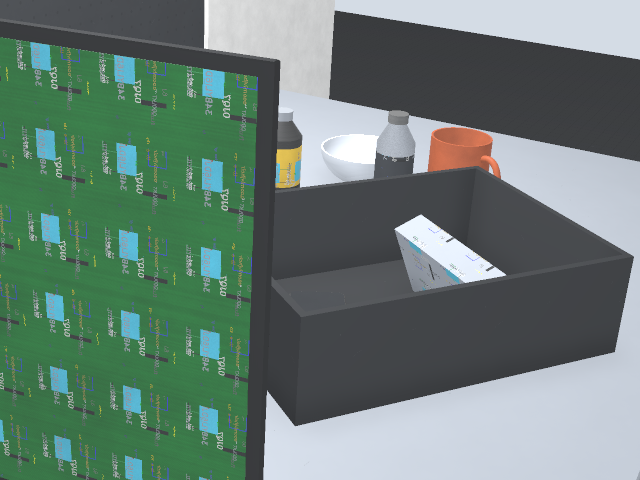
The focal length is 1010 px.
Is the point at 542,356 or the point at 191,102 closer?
the point at 191,102

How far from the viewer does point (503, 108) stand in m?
4.372

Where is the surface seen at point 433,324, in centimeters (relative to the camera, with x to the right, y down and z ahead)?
(11.3, 8.4, 100.4)

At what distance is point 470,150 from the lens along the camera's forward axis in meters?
1.448

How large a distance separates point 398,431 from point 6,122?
20.83 inches

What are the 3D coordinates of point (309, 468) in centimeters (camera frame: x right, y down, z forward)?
(-1.0, 20.8, 91.7)

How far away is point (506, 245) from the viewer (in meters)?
1.291

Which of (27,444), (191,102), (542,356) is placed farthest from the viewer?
(542,356)

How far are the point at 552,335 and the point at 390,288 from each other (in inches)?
9.31

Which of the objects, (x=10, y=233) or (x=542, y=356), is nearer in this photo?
(x=10, y=233)

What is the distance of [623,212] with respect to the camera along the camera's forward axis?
1.543 m

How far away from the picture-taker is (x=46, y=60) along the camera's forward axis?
56.9 cm

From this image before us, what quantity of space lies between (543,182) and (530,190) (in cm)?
5.0

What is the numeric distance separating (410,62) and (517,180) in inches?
136.94

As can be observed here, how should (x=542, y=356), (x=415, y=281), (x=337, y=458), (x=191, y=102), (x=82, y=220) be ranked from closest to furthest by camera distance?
1. (x=191, y=102)
2. (x=82, y=220)
3. (x=337, y=458)
4. (x=542, y=356)
5. (x=415, y=281)

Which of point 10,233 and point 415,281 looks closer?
point 10,233

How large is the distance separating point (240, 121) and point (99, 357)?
0.194 meters

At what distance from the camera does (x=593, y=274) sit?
42.46 inches

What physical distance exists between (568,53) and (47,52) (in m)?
5.149

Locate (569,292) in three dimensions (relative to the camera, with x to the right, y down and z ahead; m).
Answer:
(0.265, 0.056, 1.073)

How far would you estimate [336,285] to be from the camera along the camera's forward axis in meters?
1.253

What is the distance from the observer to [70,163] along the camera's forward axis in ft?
1.933

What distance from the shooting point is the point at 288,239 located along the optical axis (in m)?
1.241
